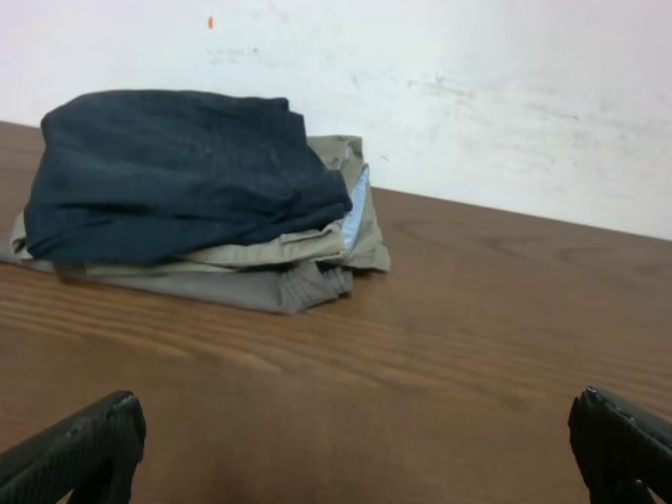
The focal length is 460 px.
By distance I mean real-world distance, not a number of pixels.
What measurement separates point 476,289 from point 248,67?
371mm

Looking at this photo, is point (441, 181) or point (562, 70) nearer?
point (562, 70)

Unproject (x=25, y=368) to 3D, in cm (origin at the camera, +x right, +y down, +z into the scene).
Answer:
(-19.4, 7.3, 29.2)

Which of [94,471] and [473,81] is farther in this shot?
[473,81]

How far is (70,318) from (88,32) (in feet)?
1.27

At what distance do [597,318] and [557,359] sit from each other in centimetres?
9.4

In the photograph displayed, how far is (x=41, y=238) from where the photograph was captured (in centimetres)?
32.8

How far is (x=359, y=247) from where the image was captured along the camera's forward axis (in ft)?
1.33

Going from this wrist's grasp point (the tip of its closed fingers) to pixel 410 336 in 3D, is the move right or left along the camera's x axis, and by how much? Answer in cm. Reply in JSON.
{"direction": "right", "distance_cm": 5.8}

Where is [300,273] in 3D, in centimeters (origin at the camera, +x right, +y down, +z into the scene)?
(-2.8, 1.7, 36.8)

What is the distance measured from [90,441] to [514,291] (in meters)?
0.43

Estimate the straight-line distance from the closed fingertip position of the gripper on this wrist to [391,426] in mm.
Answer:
217

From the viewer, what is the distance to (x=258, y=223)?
1.240ft

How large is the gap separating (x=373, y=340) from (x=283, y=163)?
0.648 feet

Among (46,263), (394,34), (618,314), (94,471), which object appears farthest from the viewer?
(394,34)

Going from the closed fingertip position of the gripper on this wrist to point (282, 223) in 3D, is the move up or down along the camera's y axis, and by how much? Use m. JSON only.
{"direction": "up", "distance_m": 0.058}

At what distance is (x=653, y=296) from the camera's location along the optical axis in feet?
1.59

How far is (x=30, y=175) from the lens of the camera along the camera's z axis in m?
0.51

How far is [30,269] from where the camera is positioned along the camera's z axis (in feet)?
1.23

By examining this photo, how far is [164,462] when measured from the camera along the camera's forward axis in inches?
9.96

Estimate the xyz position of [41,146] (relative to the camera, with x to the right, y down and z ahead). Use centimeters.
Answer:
(-36.0, -13.0, 57.2)

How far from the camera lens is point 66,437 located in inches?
2.89

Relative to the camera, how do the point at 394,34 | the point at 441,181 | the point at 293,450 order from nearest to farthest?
1. the point at 293,450
2. the point at 394,34
3. the point at 441,181

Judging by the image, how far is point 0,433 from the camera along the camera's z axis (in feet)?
0.84

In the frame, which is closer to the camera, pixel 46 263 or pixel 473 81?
pixel 46 263

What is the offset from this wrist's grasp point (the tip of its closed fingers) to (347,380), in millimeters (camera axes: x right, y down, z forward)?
(5, 57, 227)

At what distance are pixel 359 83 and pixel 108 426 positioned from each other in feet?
1.72
